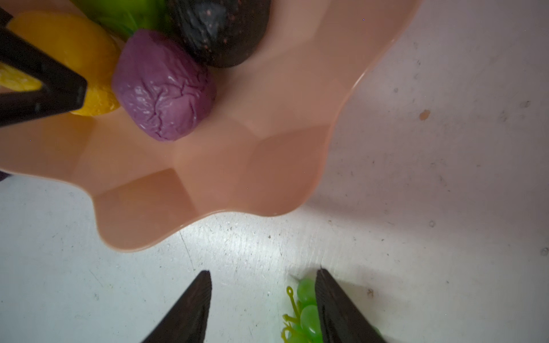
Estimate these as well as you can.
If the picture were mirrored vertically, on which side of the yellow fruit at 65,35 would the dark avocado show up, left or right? right
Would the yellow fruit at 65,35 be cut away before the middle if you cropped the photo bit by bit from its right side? no
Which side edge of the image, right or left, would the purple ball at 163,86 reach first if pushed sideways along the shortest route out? left
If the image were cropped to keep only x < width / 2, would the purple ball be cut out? no
